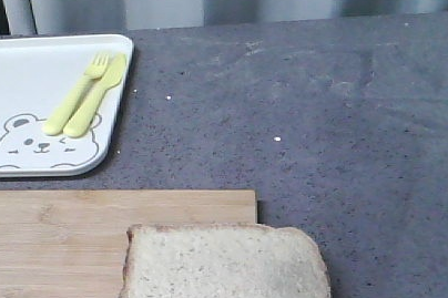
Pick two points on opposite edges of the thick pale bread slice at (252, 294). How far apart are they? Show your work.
Real size ≈ 13.7 cm
Opposite edges: (119, 296), (330, 293)
Size in pixels = √((330 - 119)² + (296 - 293)²) = 211 px
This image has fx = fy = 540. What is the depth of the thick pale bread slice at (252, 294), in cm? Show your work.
Depth = focal length × real size / size in pixels = 540 × 13.7 / 211 = 35.1 cm
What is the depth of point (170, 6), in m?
0.712
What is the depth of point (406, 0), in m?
0.688
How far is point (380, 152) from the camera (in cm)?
49.1
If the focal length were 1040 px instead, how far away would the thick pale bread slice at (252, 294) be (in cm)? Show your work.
Depth = focal length × real size / size in pixels = 1040 × 13.7 / 211 = 67.5 cm
